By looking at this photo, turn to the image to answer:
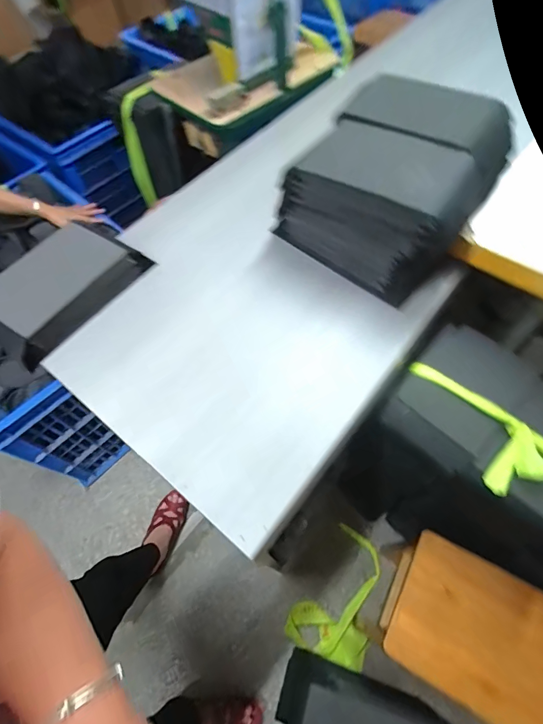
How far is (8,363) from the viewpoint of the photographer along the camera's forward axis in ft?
3.396

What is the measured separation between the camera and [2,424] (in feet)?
2.676

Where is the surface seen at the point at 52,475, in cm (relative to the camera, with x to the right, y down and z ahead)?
(-71.2, 36.8, 120.3)

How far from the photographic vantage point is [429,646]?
0.654 m

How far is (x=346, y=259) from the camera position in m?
0.652

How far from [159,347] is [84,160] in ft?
3.920

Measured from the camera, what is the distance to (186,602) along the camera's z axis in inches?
41.20

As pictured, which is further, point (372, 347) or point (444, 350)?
point (444, 350)

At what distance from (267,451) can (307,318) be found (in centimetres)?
24.3

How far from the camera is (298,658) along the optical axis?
96.1 cm

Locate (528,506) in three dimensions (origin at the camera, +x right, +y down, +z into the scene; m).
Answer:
(0.384, 0.216, 0.553)

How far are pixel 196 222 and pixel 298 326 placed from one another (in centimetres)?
31.9

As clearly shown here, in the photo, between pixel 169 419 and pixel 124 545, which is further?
pixel 124 545

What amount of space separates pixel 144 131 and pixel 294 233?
0.939 metres

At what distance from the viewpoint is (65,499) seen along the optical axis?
3.876 feet

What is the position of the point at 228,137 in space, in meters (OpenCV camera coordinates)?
(-0.115, -0.599, 0.988)

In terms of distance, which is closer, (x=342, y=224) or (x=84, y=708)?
(x=84, y=708)

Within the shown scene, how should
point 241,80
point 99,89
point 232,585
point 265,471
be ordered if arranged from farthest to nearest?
point 99,89 > point 232,585 > point 241,80 > point 265,471

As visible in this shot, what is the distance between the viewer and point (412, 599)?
667mm

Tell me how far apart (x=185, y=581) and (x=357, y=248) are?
102.2 cm

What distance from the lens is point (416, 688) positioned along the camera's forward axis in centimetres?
92.0

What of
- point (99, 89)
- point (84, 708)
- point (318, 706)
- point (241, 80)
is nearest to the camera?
point (84, 708)

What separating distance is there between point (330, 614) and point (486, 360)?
795 millimetres
